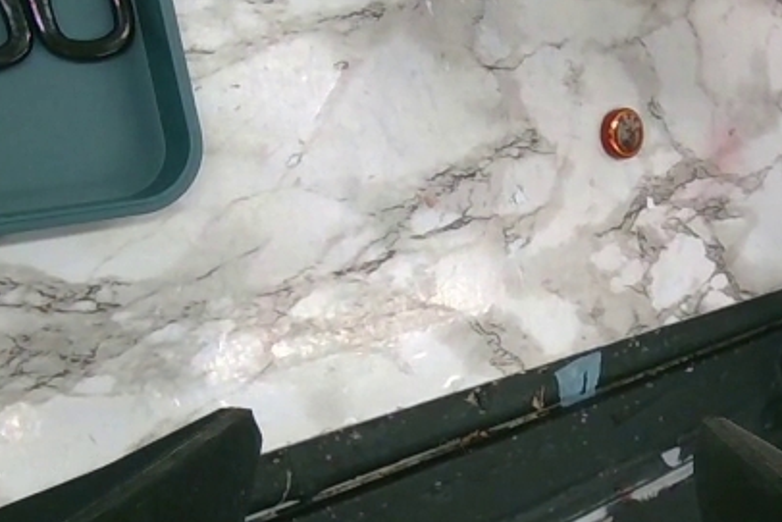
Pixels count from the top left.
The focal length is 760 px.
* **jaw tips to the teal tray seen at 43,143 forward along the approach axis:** 125 mm
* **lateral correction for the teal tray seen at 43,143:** Left
